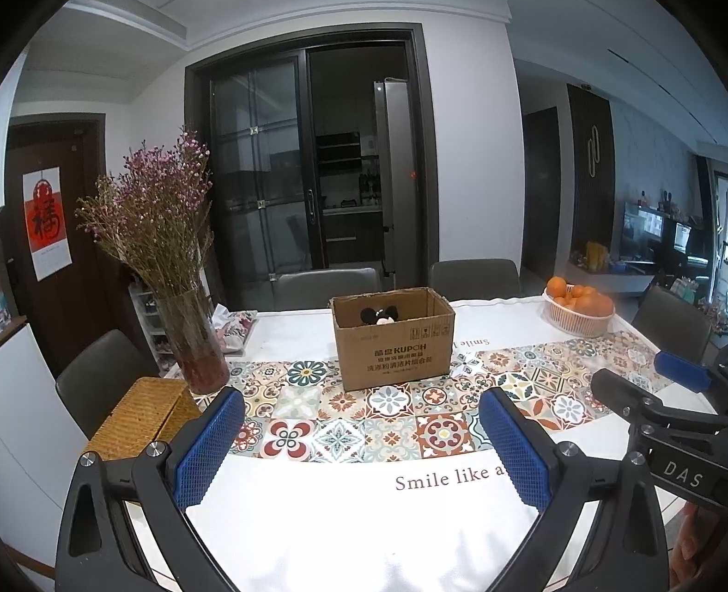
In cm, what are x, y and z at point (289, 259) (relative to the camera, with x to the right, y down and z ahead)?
(-50.9, -25.0, 189.0)

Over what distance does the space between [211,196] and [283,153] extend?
60.1cm

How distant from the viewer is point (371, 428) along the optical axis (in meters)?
0.474

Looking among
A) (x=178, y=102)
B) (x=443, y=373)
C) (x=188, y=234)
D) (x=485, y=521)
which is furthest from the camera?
(x=178, y=102)

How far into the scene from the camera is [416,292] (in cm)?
66.8

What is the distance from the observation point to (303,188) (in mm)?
1691

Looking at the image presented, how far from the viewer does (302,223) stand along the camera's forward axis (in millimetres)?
1787

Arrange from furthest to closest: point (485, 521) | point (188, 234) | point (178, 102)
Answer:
point (178, 102) > point (188, 234) > point (485, 521)

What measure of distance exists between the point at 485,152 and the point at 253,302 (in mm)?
1903

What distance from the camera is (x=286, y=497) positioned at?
341 millimetres

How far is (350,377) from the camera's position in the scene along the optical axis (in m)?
0.555

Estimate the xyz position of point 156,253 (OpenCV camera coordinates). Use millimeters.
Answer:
(-391, -85, 429)

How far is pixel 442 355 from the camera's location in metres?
0.570

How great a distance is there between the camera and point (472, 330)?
0.758 m

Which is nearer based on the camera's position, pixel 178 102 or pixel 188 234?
pixel 188 234

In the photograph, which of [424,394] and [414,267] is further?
[414,267]

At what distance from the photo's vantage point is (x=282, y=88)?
4.626 ft

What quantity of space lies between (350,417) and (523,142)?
72.32 inches

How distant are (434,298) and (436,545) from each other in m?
0.504

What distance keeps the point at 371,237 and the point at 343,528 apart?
351.7 cm

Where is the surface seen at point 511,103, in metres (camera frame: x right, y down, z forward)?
(0.929, -1.228, 1.311)

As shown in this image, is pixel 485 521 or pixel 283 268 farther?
pixel 283 268

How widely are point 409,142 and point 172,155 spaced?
1.626 meters
